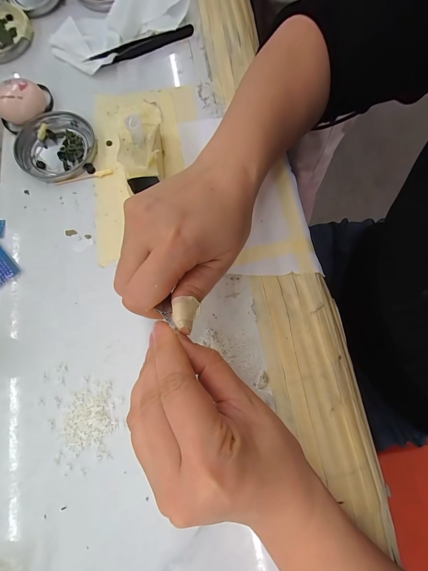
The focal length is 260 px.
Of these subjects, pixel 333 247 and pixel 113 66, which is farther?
pixel 333 247

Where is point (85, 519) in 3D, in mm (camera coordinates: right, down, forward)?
(-97, 179, 177)

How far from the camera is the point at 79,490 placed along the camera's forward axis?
185 millimetres

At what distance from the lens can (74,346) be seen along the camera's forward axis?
0.225m

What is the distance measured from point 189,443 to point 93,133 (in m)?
0.321

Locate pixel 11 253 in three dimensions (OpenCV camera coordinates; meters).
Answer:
(-0.190, -0.025, 0.259)

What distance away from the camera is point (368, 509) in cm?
16.7

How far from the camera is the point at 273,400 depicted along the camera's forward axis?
0.202m

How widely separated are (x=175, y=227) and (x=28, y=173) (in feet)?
0.740

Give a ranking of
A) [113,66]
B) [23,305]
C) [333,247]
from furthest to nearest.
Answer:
[333,247], [113,66], [23,305]

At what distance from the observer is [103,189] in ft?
0.920

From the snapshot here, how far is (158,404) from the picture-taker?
0.383 ft

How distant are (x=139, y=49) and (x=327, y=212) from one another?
1.062 meters

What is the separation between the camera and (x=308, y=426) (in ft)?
0.616

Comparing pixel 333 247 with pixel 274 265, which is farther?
pixel 333 247

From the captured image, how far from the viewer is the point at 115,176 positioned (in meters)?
0.284

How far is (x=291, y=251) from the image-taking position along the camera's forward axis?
24.5cm

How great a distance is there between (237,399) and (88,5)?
0.485 meters

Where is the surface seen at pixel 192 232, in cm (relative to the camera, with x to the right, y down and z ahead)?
(-1.1, -2.6, 14.7)

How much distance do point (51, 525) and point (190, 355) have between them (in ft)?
0.606

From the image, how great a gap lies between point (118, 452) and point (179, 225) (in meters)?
0.181

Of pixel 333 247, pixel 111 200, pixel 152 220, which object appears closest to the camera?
pixel 152 220

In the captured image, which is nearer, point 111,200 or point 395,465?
point 111,200
